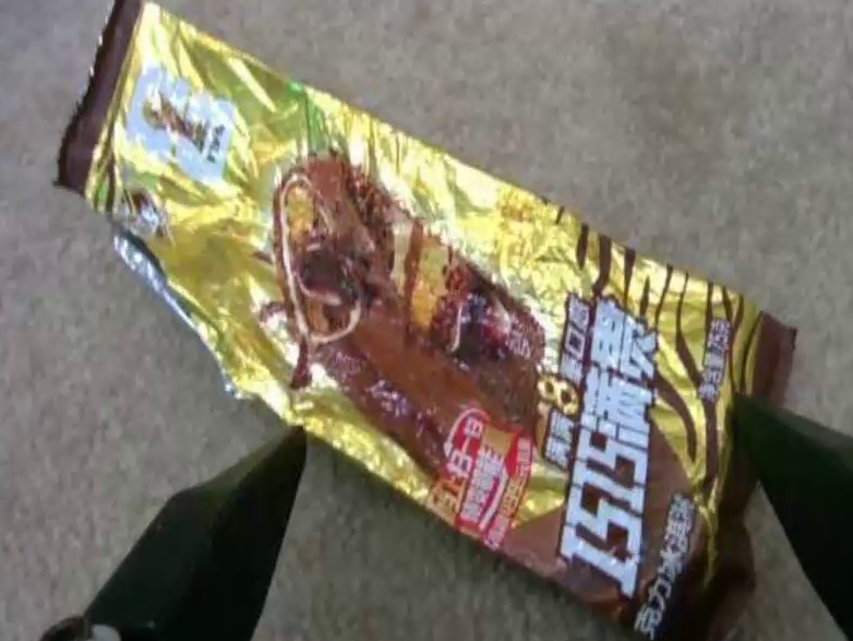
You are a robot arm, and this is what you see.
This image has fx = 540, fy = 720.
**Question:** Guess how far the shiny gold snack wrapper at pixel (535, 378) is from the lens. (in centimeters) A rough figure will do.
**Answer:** around 13 centimetres

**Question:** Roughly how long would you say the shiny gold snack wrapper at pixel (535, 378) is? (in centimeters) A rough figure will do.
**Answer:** around 20 centimetres

